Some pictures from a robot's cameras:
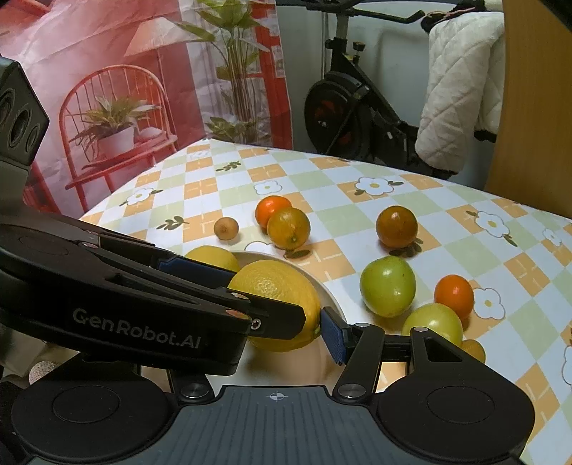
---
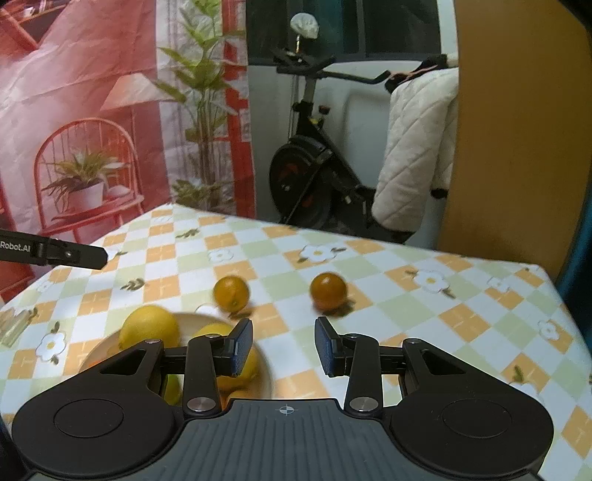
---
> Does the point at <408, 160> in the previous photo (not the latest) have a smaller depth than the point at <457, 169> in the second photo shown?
no
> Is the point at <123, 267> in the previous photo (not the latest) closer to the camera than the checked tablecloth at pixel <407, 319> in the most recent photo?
yes
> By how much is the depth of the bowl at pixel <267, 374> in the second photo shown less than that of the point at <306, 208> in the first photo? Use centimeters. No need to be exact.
12 cm
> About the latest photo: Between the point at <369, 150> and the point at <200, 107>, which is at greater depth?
the point at <369, 150>
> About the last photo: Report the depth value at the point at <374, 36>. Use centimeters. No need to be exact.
approx. 107 cm
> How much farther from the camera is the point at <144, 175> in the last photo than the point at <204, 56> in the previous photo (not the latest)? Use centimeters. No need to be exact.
16 cm
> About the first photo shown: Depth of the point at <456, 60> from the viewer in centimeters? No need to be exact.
approx. 42 cm
